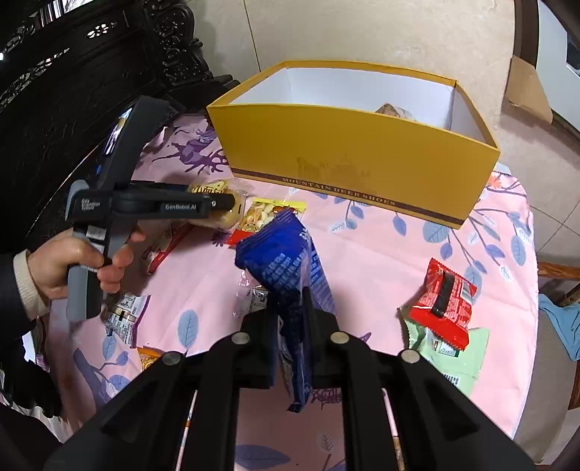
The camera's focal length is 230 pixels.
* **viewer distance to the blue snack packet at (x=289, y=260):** 9.7 cm
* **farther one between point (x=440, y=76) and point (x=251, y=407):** point (x=440, y=76)
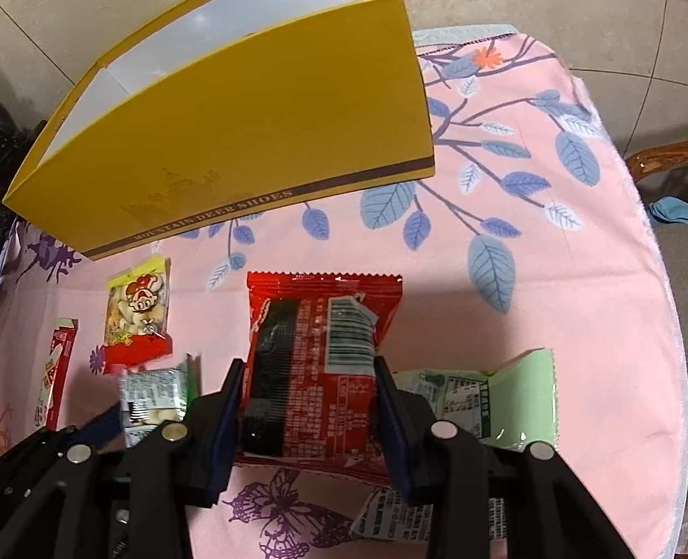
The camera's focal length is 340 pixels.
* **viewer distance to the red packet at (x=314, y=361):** 10.7 cm
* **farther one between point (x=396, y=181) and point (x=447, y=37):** point (x=447, y=37)
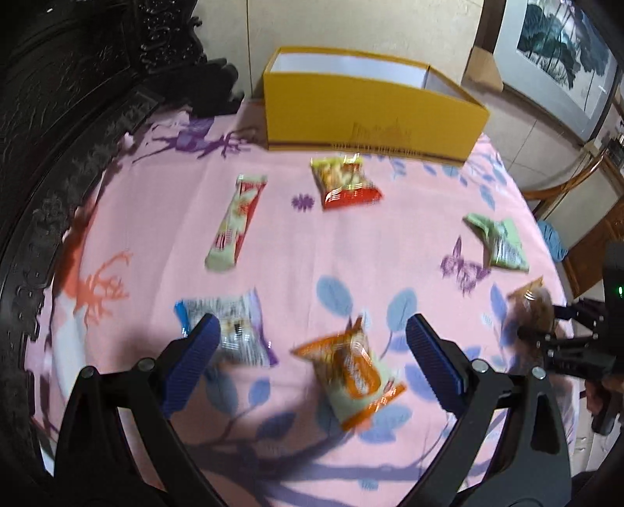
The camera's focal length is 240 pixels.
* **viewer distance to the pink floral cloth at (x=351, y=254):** 23.3 cm
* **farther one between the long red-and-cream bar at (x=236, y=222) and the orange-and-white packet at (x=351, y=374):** the long red-and-cream bar
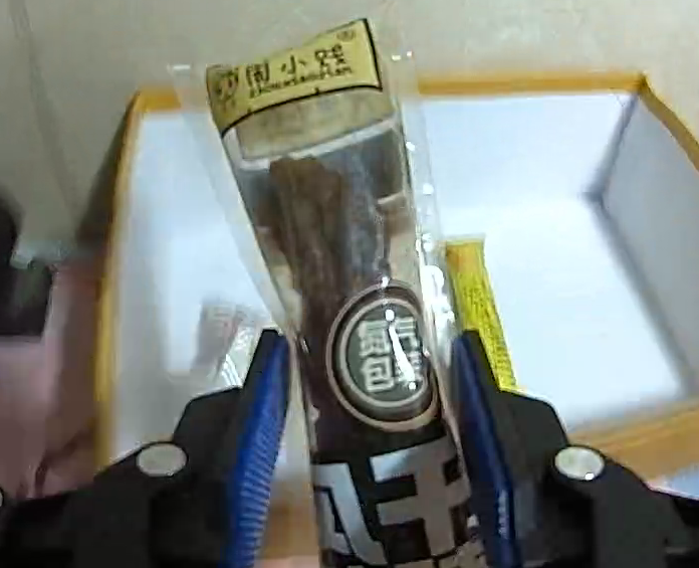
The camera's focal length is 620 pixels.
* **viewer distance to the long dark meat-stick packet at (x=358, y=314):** 12.0 cm
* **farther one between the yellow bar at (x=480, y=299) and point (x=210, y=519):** the yellow bar at (x=480, y=299)
